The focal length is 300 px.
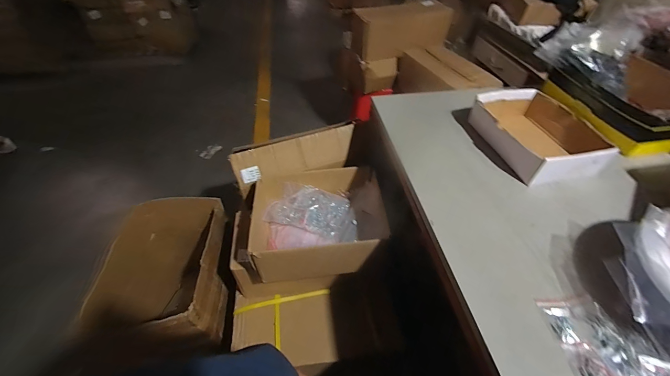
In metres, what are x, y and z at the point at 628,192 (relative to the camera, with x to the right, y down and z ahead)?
(0.546, 0.008, 0.553)

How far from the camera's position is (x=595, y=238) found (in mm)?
482

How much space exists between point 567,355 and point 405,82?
4.231 ft

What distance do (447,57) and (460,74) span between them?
0.337 ft

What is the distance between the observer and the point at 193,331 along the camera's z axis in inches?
31.39

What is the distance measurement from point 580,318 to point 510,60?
1.082 metres

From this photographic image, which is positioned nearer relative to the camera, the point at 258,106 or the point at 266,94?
the point at 258,106

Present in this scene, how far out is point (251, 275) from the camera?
79.4 cm

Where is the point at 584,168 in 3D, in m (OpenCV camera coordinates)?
(0.460, -0.036, 0.547)

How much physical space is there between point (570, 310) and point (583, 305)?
0.020 meters

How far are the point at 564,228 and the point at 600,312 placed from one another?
5.80 inches

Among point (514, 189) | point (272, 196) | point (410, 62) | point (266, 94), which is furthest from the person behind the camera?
point (266, 94)

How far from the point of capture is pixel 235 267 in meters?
0.762

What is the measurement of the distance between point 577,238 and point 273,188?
0.651 meters

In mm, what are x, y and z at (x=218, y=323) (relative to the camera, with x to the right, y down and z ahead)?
(-355, 414, 903)

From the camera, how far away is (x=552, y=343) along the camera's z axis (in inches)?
14.48

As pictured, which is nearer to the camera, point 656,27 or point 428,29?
point 656,27

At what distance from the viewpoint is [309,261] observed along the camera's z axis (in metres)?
0.690

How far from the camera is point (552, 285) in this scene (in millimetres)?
426

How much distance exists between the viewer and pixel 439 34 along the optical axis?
1.220m

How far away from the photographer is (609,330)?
376 mm

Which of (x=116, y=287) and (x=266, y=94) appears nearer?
(x=116, y=287)

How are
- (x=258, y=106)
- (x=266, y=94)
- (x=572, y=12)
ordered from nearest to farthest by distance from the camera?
(x=572, y=12) < (x=258, y=106) < (x=266, y=94)
